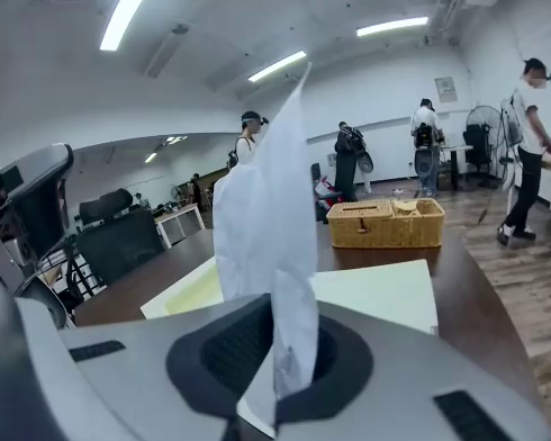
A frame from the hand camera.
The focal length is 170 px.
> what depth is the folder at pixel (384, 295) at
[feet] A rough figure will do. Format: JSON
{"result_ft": 1}
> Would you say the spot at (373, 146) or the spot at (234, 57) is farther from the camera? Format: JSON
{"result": "spot at (373, 146)"}
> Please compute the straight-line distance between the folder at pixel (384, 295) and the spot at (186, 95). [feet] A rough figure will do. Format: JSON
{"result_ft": 14}
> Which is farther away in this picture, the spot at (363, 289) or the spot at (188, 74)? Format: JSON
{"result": "spot at (188, 74)"}
